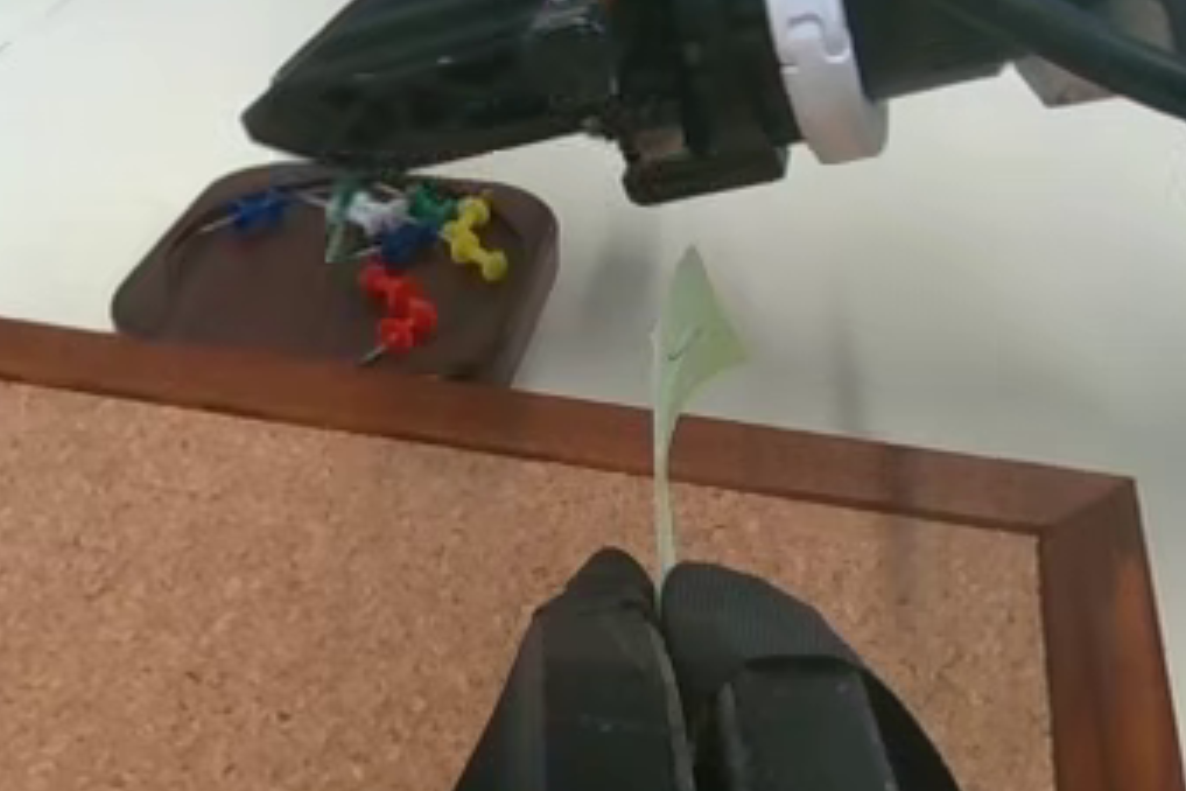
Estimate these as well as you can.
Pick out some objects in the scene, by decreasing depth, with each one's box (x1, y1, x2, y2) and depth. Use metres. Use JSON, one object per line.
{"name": "colorful push pin", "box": [199, 189, 290, 234], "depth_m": 0.330}
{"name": "colorful push pin", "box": [318, 178, 371, 262], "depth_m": 0.329}
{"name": "colorful push pin", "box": [346, 196, 409, 242], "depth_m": 0.325}
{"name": "colorful push pin", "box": [374, 220, 437, 270], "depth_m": 0.317}
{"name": "brown tray", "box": [112, 164, 560, 385], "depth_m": 0.302}
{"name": "colorful push pin", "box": [357, 298, 437, 368], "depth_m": 0.285}

